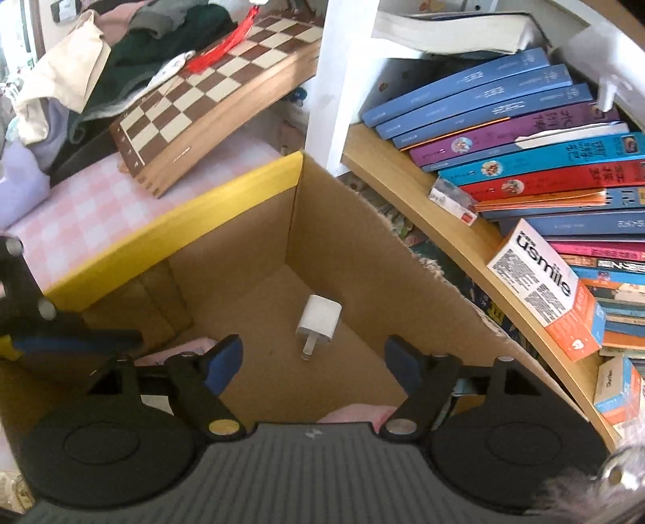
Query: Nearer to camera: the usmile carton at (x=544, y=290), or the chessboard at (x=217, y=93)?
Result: That would be the usmile carton.
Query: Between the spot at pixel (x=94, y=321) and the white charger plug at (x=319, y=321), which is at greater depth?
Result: It's the white charger plug at (x=319, y=321).
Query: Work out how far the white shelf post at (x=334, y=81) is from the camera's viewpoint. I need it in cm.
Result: 24.0 cm, roughly.
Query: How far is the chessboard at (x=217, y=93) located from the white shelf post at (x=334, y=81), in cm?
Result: They're about 12.0 cm apart.
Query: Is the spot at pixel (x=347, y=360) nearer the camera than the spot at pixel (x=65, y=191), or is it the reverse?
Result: Looks like the spot at pixel (x=347, y=360).
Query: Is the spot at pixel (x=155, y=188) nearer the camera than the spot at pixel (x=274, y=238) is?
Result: No
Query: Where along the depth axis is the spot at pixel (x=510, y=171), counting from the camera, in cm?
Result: Roughly 23.4 cm from the viewpoint.
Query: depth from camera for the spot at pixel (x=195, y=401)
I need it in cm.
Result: 6.4 cm or so.
